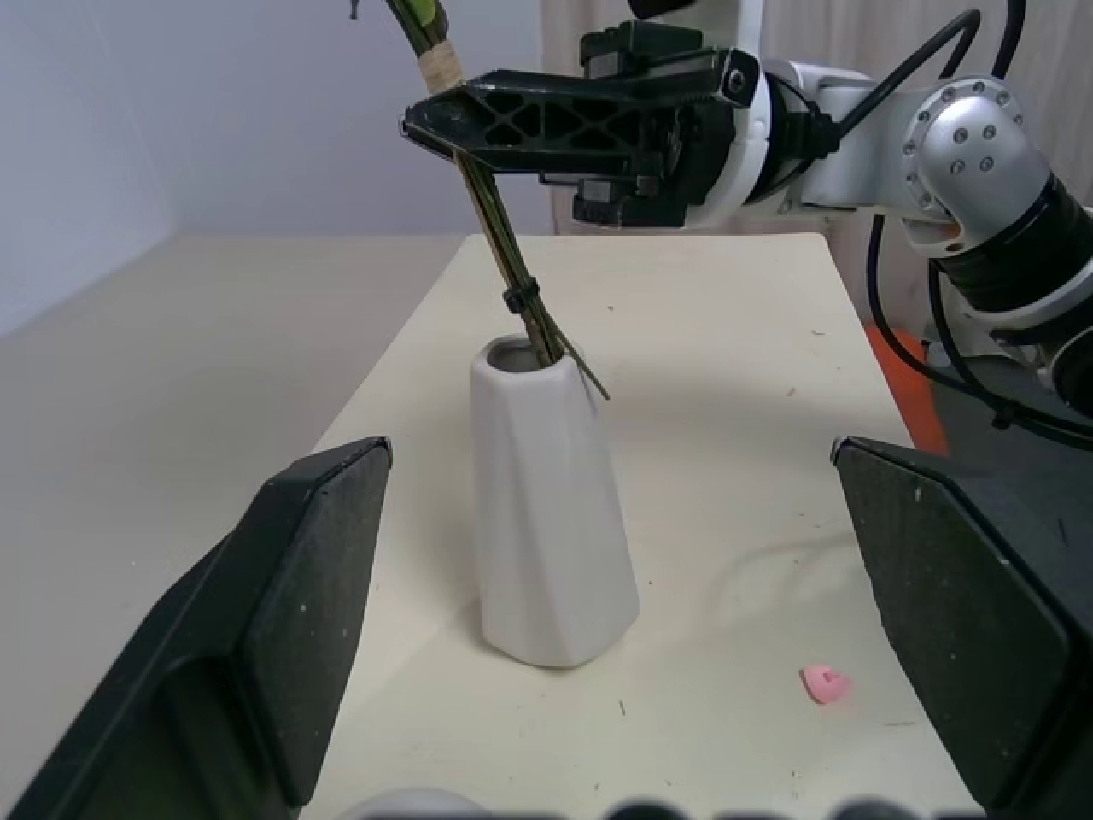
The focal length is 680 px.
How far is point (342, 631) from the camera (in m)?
0.081
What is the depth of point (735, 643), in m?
0.311
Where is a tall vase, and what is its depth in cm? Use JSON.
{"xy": [555, 573], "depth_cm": 27.7}
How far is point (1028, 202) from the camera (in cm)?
26.9
